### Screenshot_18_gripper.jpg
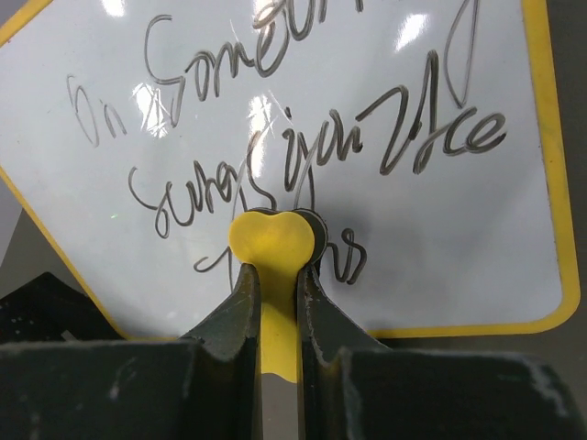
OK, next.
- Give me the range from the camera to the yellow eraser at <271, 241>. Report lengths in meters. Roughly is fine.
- ~0.14m
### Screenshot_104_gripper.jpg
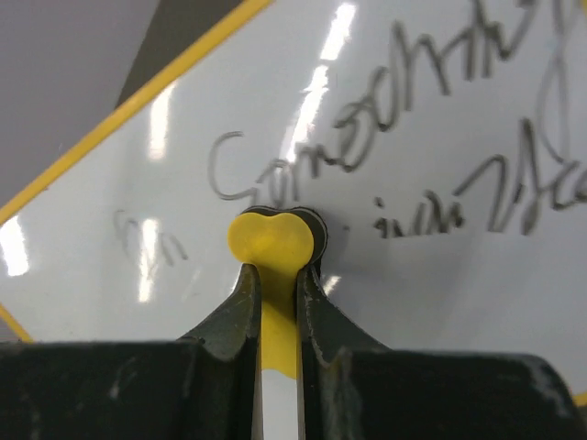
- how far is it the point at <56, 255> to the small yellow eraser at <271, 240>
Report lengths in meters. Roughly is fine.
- ~0.13m
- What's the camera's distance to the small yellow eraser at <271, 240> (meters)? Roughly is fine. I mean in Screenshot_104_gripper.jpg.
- ~0.13m
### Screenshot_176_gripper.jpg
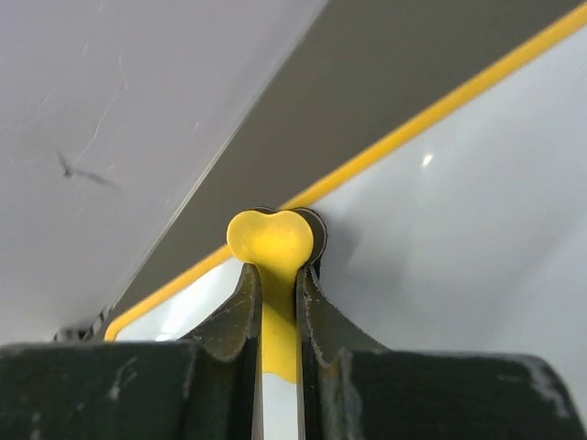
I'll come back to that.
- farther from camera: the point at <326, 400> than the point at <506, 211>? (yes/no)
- no
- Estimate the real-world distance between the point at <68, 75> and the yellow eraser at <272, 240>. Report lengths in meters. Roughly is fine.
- ~0.41m
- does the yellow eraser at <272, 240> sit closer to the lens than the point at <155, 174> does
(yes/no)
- yes
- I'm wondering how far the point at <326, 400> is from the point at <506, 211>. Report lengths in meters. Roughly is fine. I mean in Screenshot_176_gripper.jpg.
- ~0.12m
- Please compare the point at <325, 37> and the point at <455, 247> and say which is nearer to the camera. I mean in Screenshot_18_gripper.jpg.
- the point at <325, 37>
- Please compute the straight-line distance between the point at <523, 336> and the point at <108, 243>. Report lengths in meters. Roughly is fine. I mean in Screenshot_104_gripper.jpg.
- ~0.19m
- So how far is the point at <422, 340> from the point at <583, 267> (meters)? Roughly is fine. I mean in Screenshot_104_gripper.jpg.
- ~0.07m
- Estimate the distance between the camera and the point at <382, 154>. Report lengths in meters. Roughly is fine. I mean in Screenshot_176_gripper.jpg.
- ~0.15m
